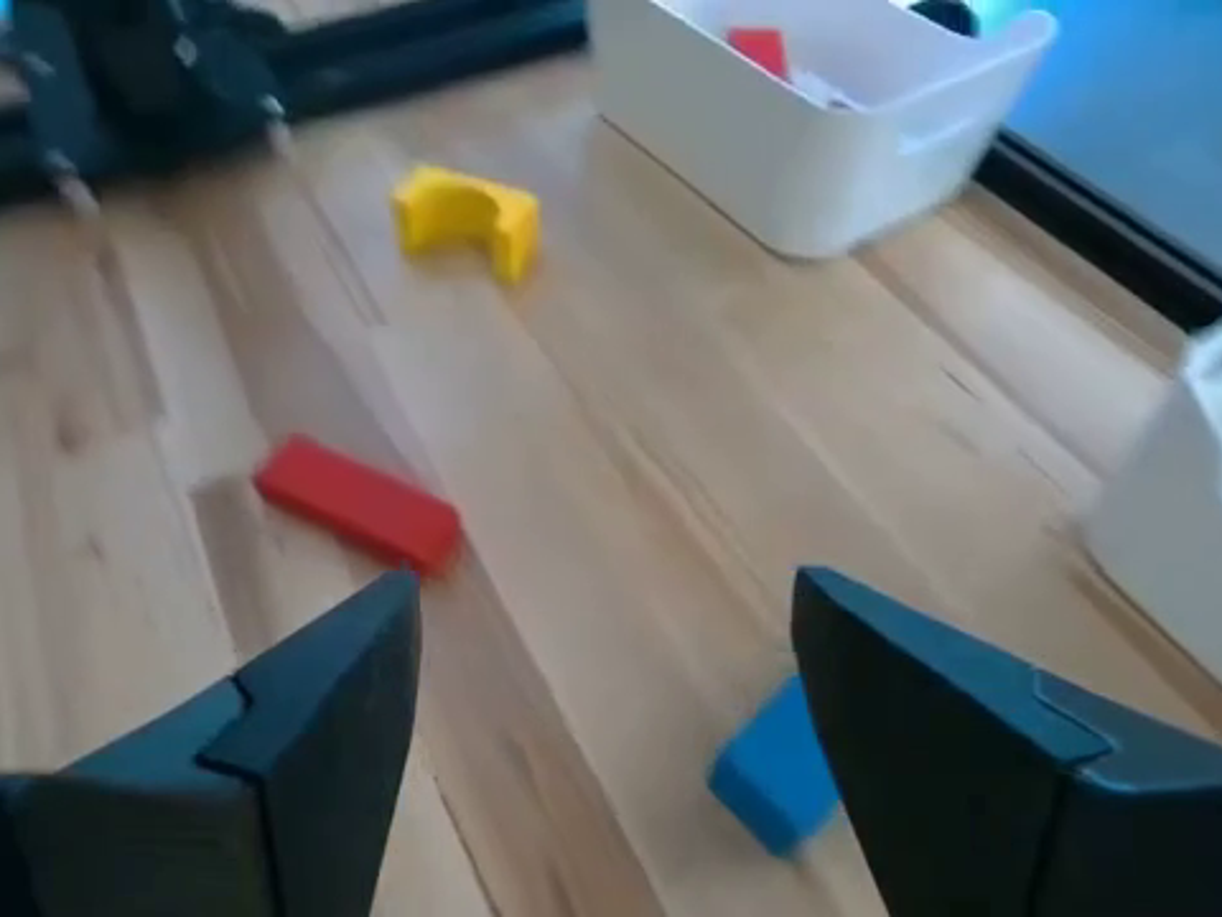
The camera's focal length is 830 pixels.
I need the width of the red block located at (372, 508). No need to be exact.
approximately 27 mm
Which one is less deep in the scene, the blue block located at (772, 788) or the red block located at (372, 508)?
the blue block
